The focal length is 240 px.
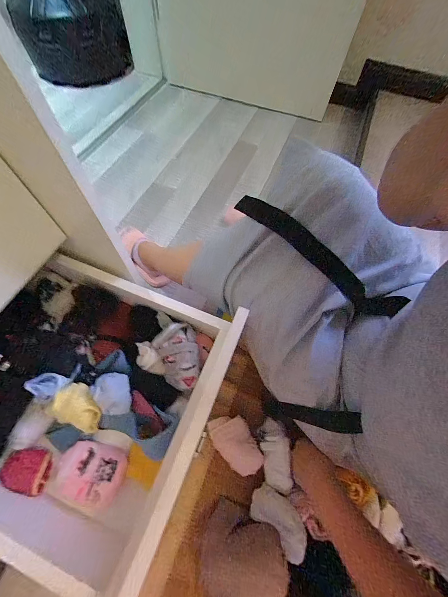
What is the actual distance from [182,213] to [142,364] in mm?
757

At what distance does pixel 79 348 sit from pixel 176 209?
725mm

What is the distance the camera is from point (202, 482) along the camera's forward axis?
431 millimetres

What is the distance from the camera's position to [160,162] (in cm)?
108.0

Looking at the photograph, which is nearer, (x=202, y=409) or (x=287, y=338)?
(x=202, y=409)

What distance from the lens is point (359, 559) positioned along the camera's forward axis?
0.333 meters

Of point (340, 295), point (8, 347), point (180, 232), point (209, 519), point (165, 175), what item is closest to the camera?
point (340, 295)

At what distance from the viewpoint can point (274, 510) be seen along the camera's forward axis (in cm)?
37.7

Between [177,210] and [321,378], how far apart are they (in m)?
0.887

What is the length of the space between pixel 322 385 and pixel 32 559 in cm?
41.1

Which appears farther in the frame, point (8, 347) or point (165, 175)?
point (165, 175)

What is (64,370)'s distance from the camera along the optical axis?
0.446m

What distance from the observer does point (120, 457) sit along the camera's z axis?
1.285ft

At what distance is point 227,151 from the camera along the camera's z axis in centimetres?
115.3

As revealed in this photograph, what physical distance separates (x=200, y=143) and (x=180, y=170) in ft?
0.525

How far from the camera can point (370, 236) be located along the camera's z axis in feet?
1.138

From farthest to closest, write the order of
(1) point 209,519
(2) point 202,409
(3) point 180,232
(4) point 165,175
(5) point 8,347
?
(4) point 165,175
(3) point 180,232
(5) point 8,347
(1) point 209,519
(2) point 202,409

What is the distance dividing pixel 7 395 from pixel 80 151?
1.020 metres

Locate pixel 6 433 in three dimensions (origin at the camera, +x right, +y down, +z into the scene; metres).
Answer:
(-0.365, 0.228, 0.399)

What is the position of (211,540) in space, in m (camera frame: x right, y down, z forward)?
(-0.019, 0.381, 0.373)

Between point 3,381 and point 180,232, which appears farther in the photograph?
point 180,232

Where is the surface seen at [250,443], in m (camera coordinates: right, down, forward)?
(0.049, 0.264, 0.432)

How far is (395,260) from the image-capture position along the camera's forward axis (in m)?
0.357
